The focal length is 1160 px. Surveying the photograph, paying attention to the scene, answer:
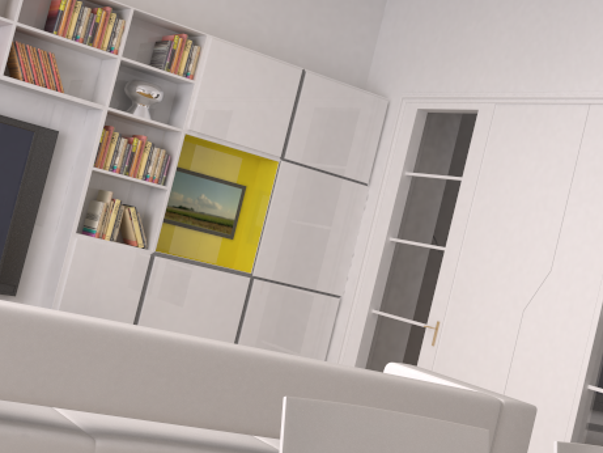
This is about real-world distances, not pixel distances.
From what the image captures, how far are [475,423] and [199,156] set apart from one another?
14.0ft

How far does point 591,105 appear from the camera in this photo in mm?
6570

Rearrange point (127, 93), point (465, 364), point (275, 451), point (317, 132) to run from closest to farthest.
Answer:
point (275, 451) → point (465, 364) → point (127, 93) → point (317, 132)

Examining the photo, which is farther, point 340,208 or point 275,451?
point 340,208

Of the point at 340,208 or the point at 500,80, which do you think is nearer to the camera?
the point at 500,80

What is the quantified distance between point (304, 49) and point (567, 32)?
2221 mm

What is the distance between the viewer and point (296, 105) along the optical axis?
8051 millimetres

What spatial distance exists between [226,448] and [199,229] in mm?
4376

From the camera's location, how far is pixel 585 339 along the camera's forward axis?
20.3ft

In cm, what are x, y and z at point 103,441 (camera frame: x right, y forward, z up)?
(-58, 351, -64)

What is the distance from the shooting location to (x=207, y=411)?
3643 millimetres

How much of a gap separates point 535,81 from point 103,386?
4326 millimetres

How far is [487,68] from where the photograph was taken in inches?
295

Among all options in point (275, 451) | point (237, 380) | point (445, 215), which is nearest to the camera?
point (237, 380)

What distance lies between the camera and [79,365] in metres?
3.43

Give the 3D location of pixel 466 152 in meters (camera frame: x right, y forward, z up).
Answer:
(1.30, 9.07, 0.58)

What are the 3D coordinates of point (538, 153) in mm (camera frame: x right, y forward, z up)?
(1423, 6880, 437)

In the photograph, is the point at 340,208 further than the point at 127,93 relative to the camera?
Yes

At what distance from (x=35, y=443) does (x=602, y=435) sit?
3534 mm

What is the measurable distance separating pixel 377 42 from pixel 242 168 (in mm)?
1490

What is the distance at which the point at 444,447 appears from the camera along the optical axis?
2.23 metres

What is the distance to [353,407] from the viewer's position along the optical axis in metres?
2.16

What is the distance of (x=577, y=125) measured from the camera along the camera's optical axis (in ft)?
21.8
